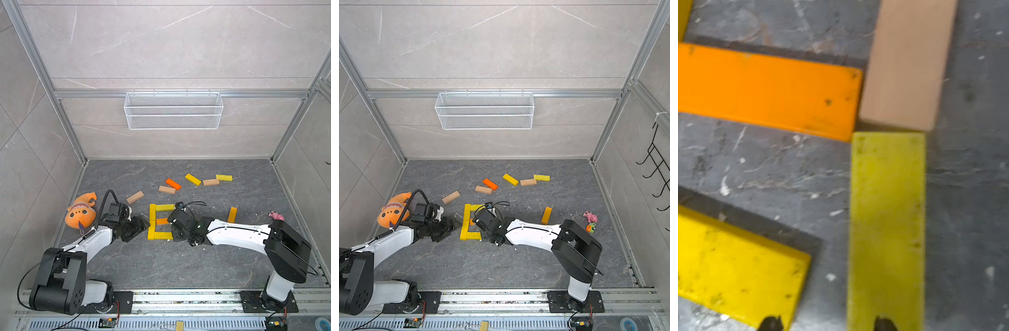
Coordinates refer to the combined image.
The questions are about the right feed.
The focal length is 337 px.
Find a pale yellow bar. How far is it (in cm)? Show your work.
Position in the image: (885, 246)
Edges: (848, 256), (924, 257)
Size in pixels = sqrt((924 - 848)**2 + (257 - 256)**2) = 76 px
Actual size ~ 2.9 cm
Distance from the camera = focal length * actual size / size in pixels = 337 * 2.9 / 76 = 12.9 cm
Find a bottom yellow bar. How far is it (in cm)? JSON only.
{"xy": [701, 257], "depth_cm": 14.1}
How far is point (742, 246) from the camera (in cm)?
13.9
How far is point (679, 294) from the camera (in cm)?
14.1
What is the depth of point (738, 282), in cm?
13.8
